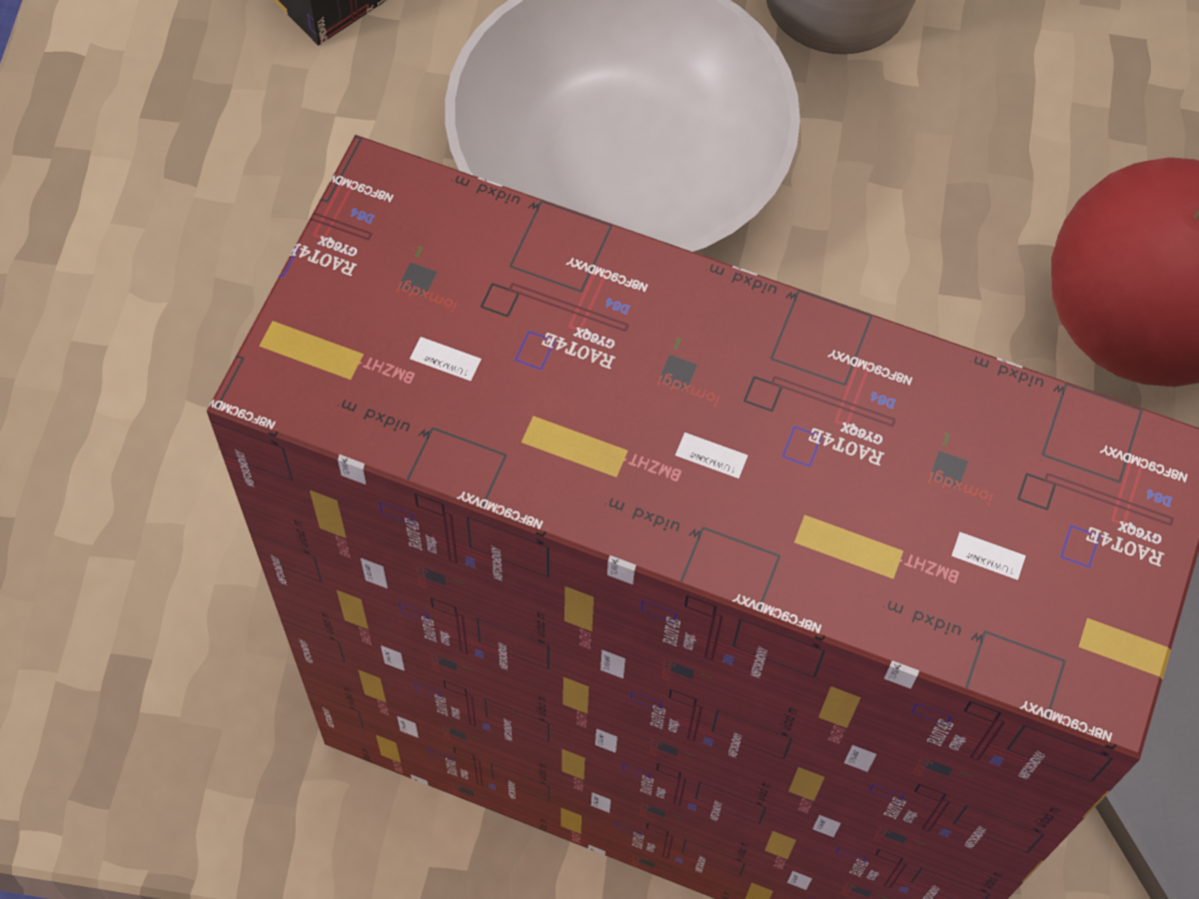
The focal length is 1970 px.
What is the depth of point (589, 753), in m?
0.452
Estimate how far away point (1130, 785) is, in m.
0.540
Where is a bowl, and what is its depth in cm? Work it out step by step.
Position in the image: (627, 112)
Edges: (467, 41), (793, 154)
Span in the image = sqrt((793 - 467)^2 + (154 - 41)^2) = 345 px
True span: about 10.7 cm
Depth = focal length * true span / span in the image = 1970 * 10.7 / 345 = 61.1 cm
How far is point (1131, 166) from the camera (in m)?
0.572
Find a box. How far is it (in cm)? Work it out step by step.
Position in the image: (695, 548)
Edges: (210, 403), (1147, 729)
Span in the image = sqrt((1147 - 210)^2 + (729 - 403)^2) = 992 px
True span: about 17.4 cm
Depth = focal length * true span / span in the image = 1970 * 17.4 / 992 = 34.6 cm
